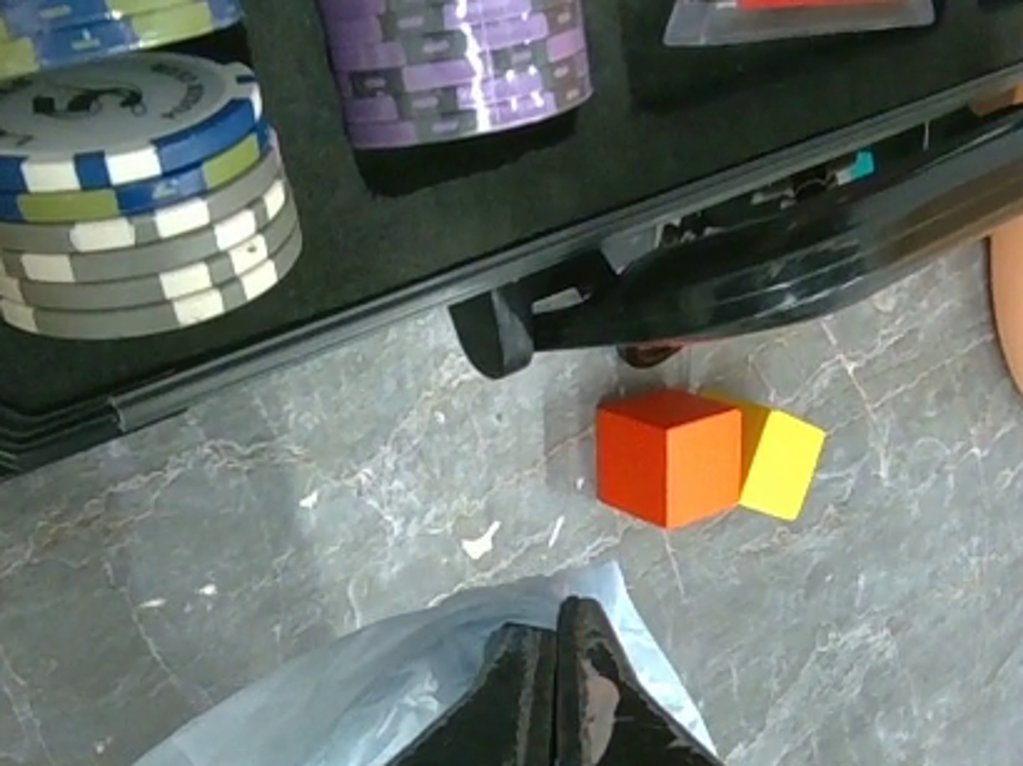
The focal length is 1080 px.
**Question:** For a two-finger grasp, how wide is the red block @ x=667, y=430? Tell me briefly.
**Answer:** The span of the red block @ x=667, y=430 from edge to edge is 3.5 cm.

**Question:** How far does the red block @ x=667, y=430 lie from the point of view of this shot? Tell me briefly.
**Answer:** The distance between the lens and the red block @ x=667, y=430 is 24.7 cm.

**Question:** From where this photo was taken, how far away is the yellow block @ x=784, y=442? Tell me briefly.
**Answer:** The range from the camera to the yellow block @ x=784, y=442 is 27.4 cm.

